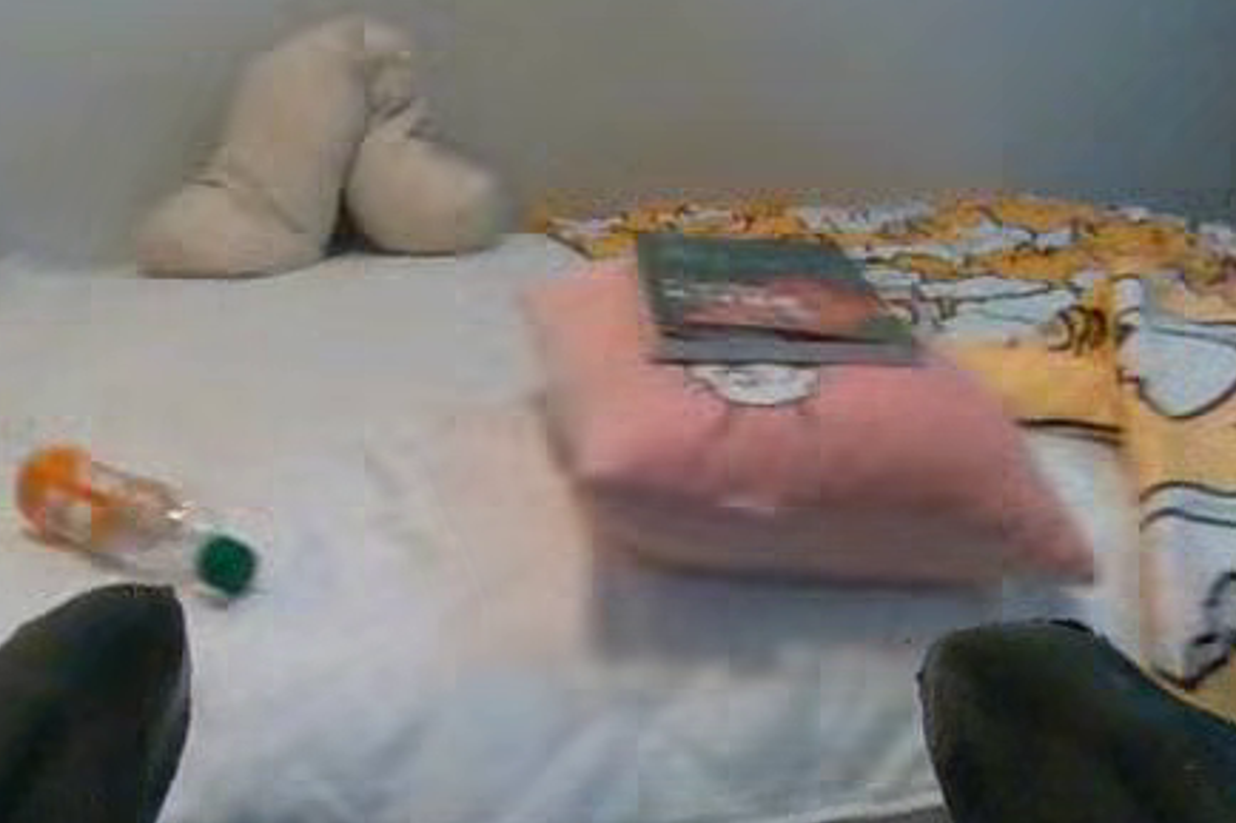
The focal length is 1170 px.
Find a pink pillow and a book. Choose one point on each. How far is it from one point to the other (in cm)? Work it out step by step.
Pink pillow: pixel (798, 425), depth ≈ 58.1 cm
Book: pixel (767, 289), depth ≈ 69.3 cm
Gap across the image ≈ 9.5 cm
Depth gap = 69.3 - 58.1 = 11.2 cm
Straight-line distance = √(gap across the image² + depth gap²) = √(9.5² + 11.2²) = 14.7 cm
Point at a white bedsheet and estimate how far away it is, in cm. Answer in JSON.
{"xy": [402, 607], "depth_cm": 65.2}
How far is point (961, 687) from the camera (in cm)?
9.7
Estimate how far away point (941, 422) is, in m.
0.589
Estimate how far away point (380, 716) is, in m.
0.586
